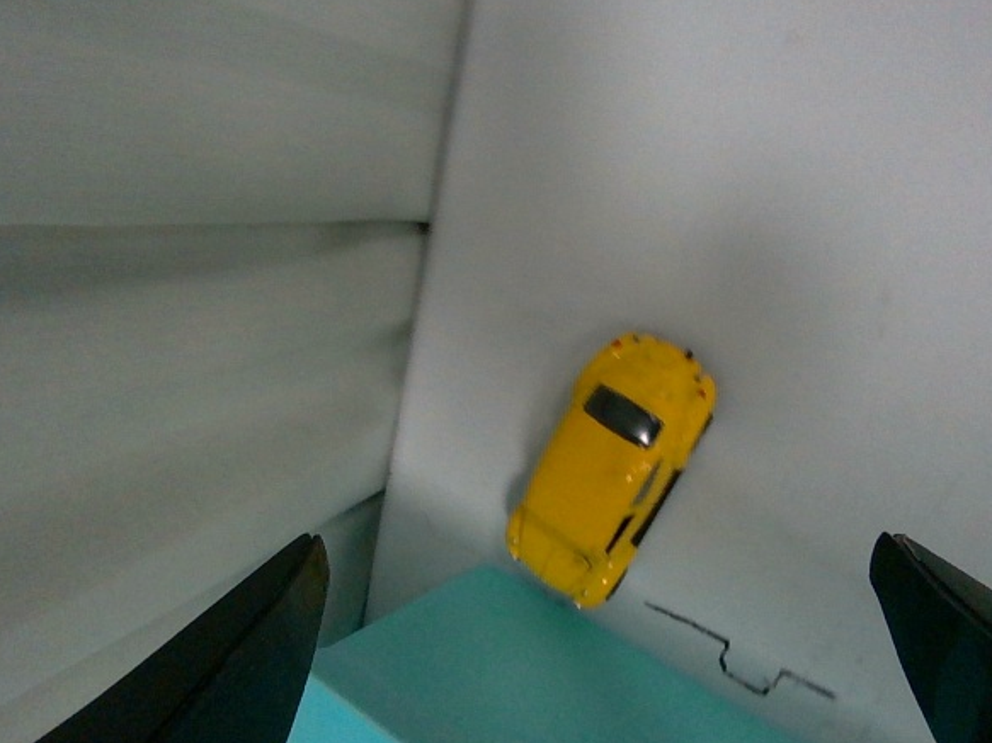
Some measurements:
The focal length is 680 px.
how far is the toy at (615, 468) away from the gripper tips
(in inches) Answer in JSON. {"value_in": 4.5}
